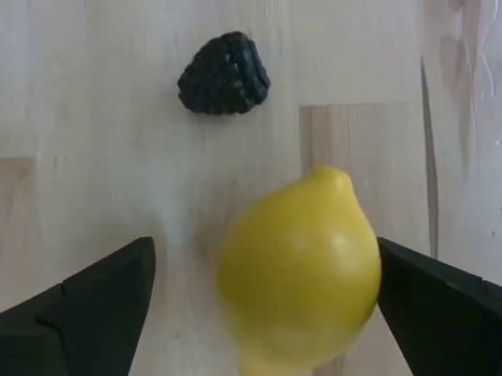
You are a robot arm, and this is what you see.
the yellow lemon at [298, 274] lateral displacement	0.004 m right
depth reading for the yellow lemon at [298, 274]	0.080 m
